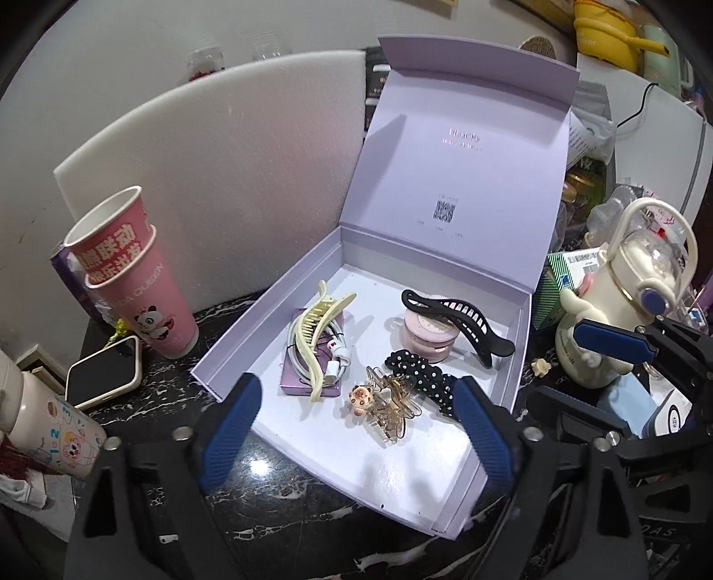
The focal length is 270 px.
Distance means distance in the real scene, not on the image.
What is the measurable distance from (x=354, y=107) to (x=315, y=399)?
0.279 metres

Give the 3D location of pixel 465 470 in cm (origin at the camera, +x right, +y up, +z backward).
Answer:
(8.6, -13.2, -17.3)

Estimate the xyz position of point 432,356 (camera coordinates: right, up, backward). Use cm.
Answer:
(7.0, -4.9, -23.6)

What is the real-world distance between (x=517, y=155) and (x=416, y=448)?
28.7 cm

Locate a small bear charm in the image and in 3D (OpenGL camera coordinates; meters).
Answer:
(361,399), at (0.004, -0.073, -0.197)

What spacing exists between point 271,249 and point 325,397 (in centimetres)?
17.0

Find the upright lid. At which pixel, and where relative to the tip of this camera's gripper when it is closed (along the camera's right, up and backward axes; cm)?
[464, 147], offset (11.2, 19.3, -10.2)

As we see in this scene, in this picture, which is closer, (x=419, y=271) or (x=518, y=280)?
(x=518, y=280)

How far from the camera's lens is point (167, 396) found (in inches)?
8.92

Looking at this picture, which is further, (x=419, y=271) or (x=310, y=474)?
(x=419, y=271)

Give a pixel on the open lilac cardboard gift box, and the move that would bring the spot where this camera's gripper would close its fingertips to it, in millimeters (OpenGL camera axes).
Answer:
(513,375), offset (127, -24, -57)

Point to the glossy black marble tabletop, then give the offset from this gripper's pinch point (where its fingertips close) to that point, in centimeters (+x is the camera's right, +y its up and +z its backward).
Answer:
(285,482), offset (-5.5, -11.0, -4.9)

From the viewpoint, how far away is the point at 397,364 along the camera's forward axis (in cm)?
22.6

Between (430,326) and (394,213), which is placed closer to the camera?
(430,326)

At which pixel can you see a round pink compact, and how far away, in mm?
(426, 335), 228 mm

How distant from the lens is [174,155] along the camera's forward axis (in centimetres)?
18.0

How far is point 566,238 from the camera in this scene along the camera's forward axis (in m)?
0.336

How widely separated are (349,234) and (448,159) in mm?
138

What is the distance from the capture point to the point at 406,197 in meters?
0.267

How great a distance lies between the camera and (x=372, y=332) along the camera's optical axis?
0.273 meters

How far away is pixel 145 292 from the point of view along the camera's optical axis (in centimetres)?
18.7

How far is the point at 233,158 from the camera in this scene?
20.9 centimetres

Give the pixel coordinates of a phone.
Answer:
(105, 379)
